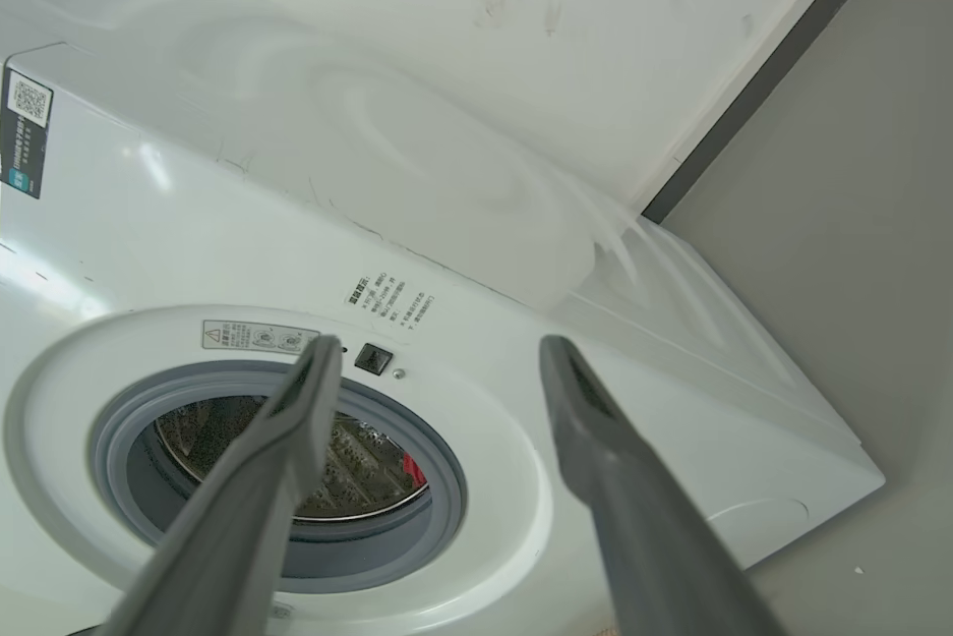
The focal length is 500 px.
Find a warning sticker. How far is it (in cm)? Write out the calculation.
Position in the image: (383, 295)
Endpoints: (356, 283), (426, 315)
Apparent span = √((426 - 356)² + (315 - 283)²) = 77 px
Actual span ≈ 4.8 cm
Distance = focal length × actual span / apparent span = 500 × 4.8 / 77 = 31.2 cm
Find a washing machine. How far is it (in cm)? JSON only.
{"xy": [154, 188], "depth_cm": 27.4}
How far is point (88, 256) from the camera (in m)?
0.299
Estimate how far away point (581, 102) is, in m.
0.833
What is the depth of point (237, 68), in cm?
38.6
